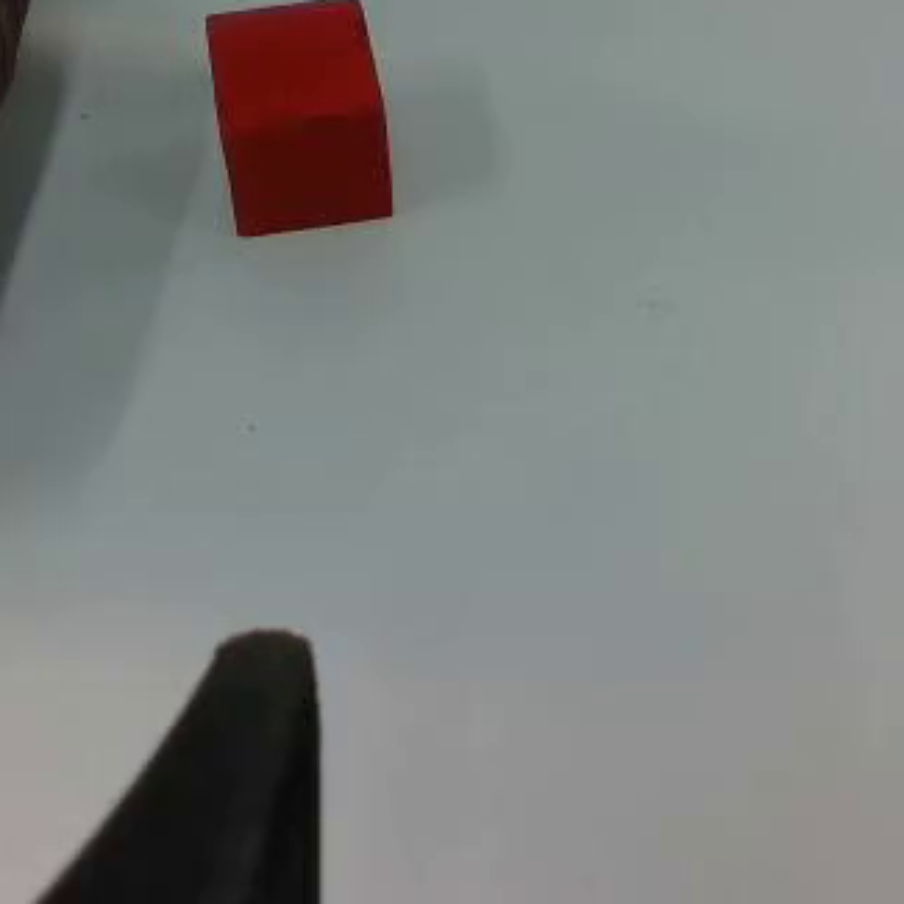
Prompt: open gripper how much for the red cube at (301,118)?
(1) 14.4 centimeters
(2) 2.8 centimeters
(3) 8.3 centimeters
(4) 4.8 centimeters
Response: 4

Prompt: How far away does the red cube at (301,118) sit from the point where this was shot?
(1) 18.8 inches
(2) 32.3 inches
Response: 1

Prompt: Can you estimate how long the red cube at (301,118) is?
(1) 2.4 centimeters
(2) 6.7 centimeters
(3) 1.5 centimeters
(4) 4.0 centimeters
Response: 2

